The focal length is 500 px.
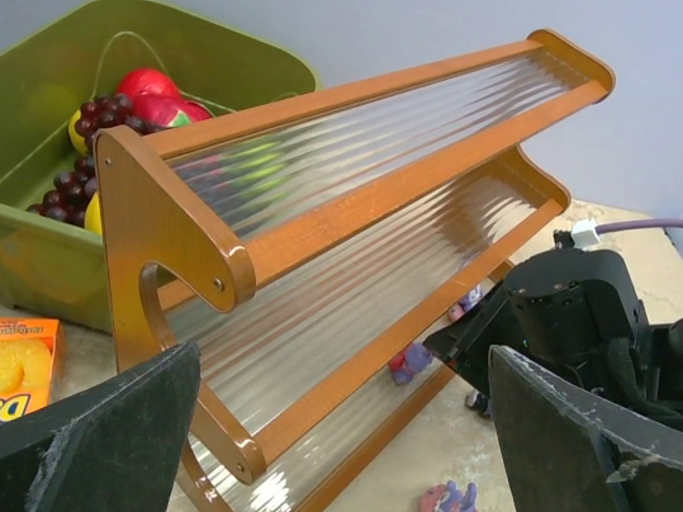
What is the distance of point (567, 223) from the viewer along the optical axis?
856 millimetres

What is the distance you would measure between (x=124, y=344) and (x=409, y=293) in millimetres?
232

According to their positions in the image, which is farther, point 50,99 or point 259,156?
point 50,99

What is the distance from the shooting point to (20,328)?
428 mm

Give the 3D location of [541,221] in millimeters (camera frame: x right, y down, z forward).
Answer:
(227, -39, 549)

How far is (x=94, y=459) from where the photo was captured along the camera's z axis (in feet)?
0.294

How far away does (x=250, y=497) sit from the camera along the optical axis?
0.422 meters

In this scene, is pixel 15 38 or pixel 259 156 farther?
pixel 15 38

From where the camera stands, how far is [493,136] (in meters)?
0.348

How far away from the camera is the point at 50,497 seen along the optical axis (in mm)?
77

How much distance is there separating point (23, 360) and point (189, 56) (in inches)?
16.44

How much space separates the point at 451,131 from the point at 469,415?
335 millimetres

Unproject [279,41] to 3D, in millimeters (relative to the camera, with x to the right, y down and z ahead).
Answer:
(-82, -286, 672)

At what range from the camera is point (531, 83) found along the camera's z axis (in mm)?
451

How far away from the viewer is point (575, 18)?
0.668 meters

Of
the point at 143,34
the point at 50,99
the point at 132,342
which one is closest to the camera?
the point at 132,342

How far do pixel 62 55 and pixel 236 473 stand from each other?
48.2 cm

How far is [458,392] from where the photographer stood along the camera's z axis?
0.556 m

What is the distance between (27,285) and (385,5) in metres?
0.522

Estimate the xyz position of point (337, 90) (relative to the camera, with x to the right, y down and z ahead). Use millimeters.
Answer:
(-2, -110, 334)

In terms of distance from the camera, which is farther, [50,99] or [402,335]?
[50,99]

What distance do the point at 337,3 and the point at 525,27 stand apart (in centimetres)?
26.0

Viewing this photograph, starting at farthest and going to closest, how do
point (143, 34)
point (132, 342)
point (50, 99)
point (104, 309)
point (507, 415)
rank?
point (143, 34), point (50, 99), point (104, 309), point (132, 342), point (507, 415)
